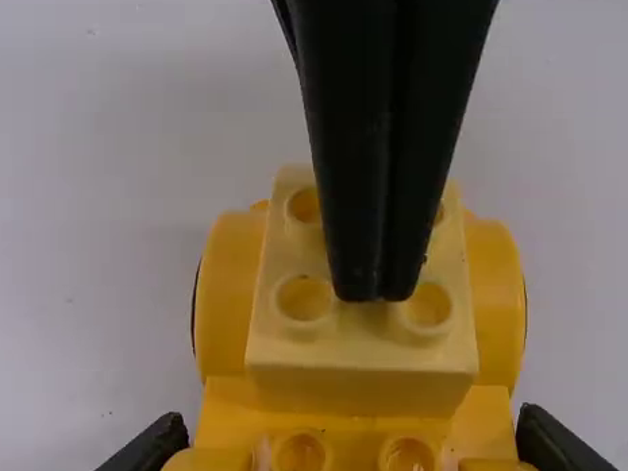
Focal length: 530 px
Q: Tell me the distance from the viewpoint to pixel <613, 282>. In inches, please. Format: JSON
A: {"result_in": 4.9}
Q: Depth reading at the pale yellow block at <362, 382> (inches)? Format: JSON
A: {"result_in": 3.0}
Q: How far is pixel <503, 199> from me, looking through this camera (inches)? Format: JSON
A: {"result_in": 5.5}
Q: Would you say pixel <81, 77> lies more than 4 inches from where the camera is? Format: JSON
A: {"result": true}
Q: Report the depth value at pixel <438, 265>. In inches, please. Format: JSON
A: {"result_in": 3.2}
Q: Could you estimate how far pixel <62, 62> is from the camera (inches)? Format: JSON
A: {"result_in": 7.3}
